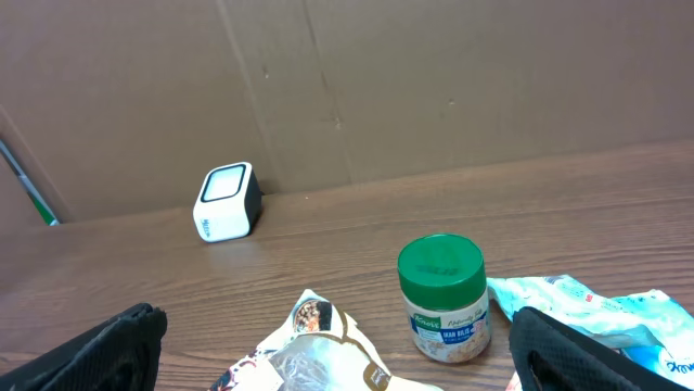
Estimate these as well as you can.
**What distance is the pouch @ (325,350) from the camera at?**
About 28.7 centimetres.

**Of point (416,273) and point (594,136), which has the smaller depth?**
Point (416,273).

**the depth at point (90,311)?**
About 48.5 centimetres.

**Check if point (434,19) is closer to camera than point (333,289). Return a boolean.**
False

**which of point (282,341) and point (140,338) does the camera see from farther away**
Point (282,341).

